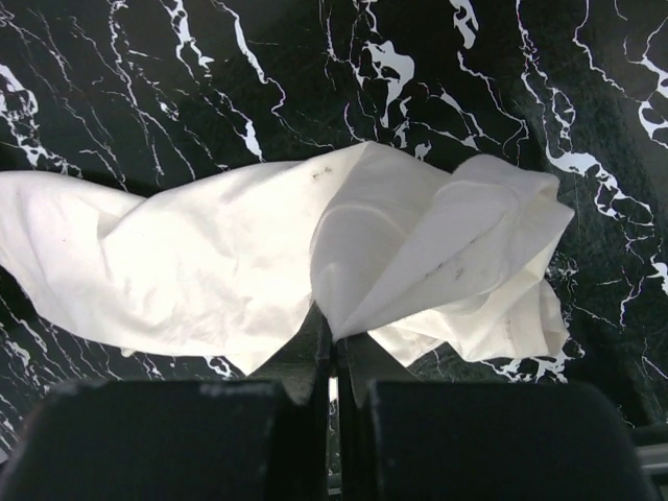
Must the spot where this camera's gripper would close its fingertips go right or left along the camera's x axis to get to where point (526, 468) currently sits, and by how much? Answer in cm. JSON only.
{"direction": "right", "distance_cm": 1.6}

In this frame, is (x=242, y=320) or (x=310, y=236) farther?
(x=242, y=320)

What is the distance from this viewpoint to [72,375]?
0.54 metres

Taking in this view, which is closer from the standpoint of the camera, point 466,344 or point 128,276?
point 466,344

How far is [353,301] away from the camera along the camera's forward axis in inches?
4.89

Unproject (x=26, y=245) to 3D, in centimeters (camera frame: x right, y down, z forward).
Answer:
(-34.6, -1.0, 44.9)

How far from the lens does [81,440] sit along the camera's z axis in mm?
31

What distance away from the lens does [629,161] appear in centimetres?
26.2

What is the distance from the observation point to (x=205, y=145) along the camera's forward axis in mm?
346

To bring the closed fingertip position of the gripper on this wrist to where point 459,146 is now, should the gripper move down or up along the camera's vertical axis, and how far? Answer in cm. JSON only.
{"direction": "up", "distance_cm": 9.6}

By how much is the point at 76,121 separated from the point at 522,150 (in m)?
0.38

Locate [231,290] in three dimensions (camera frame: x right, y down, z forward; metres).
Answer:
(-0.095, 0.032, 0.363)

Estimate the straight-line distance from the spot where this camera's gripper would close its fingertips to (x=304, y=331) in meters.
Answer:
0.04

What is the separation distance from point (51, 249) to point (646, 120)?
0.54 meters

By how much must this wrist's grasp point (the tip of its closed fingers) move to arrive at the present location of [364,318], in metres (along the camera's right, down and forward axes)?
(0.009, -0.001, -0.033)

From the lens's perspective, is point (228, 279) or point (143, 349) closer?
point (228, 279)

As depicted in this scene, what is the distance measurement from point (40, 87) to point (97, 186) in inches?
3.97

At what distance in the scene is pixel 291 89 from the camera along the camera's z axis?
30.7 centimetres

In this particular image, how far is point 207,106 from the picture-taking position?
332 mm

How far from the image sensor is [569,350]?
1.068ft

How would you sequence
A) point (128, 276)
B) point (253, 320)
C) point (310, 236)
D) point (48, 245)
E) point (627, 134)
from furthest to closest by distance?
point (48, 245)
point (128, 276)
point (253, 320)
point (310, 236)
point (627, 134)

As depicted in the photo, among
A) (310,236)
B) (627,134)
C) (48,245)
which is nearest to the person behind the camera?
(627,134)

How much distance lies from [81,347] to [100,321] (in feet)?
0.36

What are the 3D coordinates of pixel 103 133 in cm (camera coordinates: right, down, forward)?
(-21.4, -11.2, 37.0)

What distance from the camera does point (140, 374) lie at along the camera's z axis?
495 millimetres

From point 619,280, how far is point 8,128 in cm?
56.0

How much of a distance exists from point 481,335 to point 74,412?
0.882 ft
